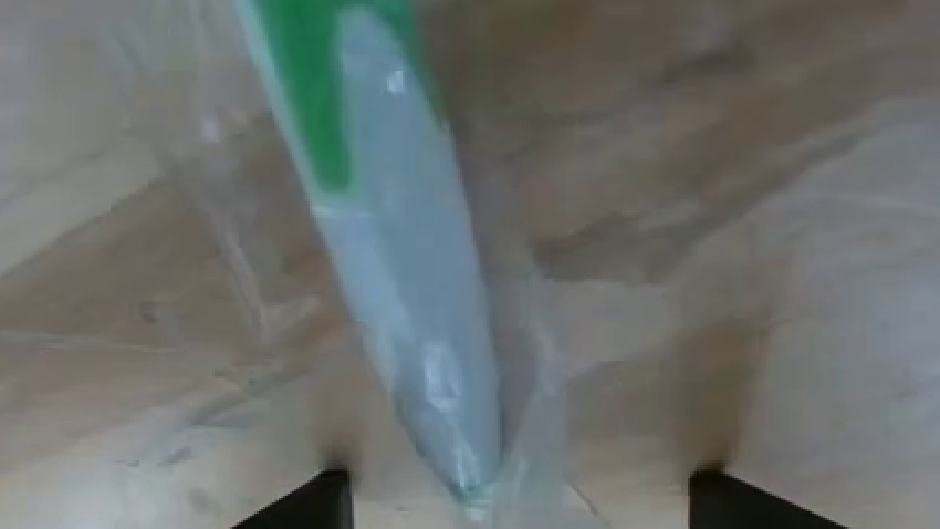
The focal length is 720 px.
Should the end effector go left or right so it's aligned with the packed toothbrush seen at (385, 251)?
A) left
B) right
A
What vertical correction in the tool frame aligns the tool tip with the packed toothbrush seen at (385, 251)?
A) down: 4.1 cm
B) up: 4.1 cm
B
